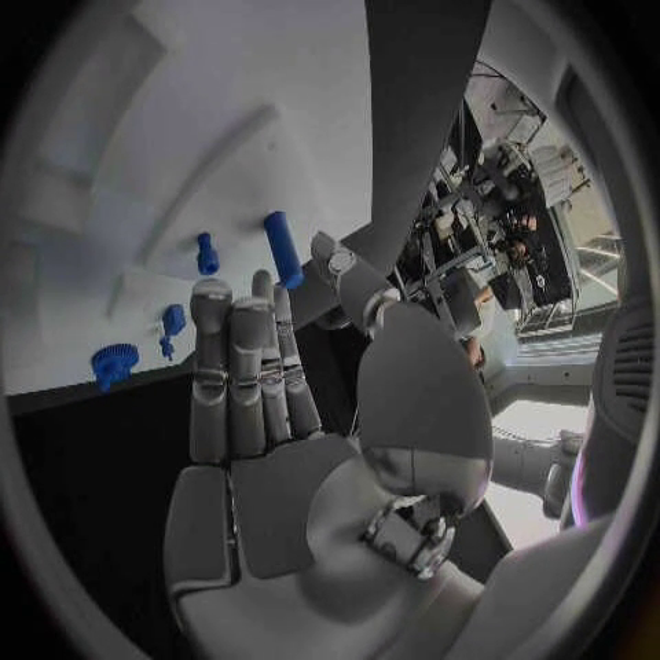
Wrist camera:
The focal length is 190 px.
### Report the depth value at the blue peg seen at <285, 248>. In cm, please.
The blue peg seen at <285, 248> sits about 11.4 centimeters away.

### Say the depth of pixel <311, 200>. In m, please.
I'd estimate 0.128 meters.

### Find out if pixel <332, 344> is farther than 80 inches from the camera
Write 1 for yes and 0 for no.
1

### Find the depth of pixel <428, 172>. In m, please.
About 0.154 meters from the camera.

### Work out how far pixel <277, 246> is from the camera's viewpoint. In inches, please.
4.5 inches or so.

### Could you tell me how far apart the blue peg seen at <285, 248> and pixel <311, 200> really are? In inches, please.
About 1.7 inches.

